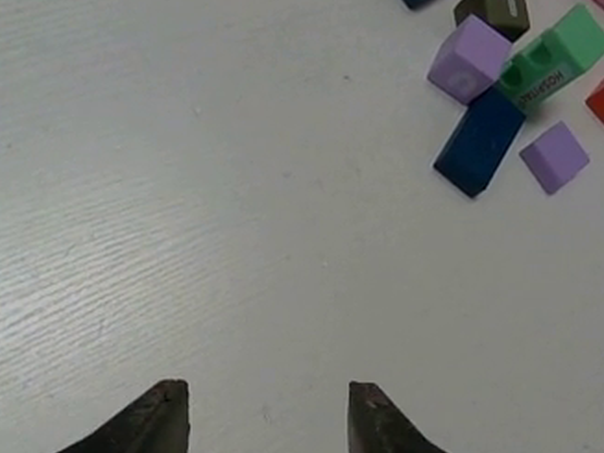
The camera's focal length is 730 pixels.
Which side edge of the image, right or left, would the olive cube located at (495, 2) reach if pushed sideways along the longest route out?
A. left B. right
A
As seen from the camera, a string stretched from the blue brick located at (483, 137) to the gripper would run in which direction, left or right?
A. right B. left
B
